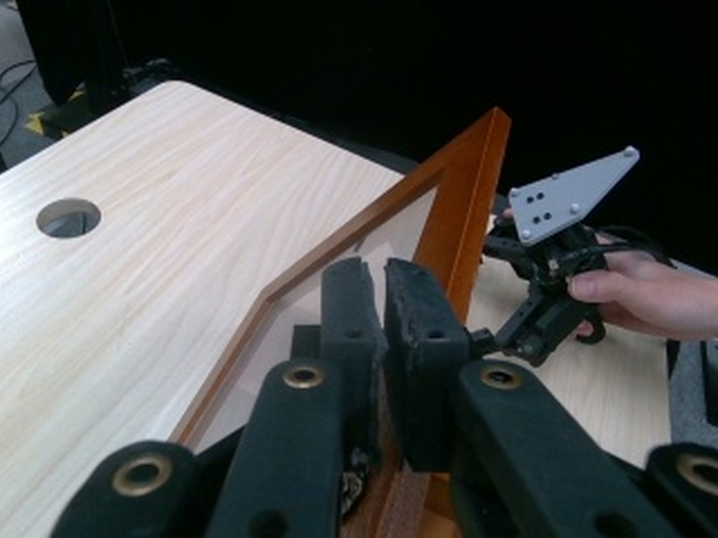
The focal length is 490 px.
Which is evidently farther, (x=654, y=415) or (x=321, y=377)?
(x=654, y=415)

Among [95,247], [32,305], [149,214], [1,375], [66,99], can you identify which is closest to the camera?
[1,375]

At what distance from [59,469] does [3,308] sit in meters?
0.132

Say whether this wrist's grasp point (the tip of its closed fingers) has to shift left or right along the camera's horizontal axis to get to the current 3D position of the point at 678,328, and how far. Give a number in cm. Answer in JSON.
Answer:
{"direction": "right", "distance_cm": 22.9}

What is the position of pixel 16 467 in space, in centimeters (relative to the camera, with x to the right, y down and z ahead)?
(-19.9, 11.6, 26.9)

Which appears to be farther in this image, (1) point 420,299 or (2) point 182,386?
(2) point 182,386

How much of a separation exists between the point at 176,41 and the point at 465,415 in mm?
1349

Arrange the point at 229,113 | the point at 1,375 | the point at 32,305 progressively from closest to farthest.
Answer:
1. the point at 1,375
2. the point at 32,305
3. the point at 229,113

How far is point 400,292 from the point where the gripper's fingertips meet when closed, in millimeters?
20

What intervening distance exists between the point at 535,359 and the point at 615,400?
11.5 cm

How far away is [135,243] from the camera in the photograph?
0.399m

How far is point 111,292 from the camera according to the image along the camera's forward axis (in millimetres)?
362

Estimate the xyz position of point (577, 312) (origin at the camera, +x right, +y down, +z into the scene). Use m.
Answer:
(0.155, 0.031, 0.356)

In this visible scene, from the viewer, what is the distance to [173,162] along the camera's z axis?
0.476 metres

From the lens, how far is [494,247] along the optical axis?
1.350ft

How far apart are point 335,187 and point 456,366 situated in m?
0.447

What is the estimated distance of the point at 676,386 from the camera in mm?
1467

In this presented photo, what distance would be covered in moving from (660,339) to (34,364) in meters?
0.530

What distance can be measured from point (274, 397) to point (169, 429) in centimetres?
27.6

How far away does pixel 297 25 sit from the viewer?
95.9 centimetres

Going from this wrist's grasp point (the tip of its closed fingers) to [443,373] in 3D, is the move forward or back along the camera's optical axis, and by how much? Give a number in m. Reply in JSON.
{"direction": "back", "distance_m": 0.036}

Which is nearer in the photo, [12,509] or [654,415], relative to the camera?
[12,509]

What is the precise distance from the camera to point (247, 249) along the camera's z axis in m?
0.425

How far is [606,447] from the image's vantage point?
15.05 inches

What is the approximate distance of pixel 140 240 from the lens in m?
0.401

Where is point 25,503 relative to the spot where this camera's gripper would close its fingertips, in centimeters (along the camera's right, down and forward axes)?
(-18.9, 12.4, 14.5)

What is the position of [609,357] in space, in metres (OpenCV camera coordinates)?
(0.222, 0.079, 0.447)
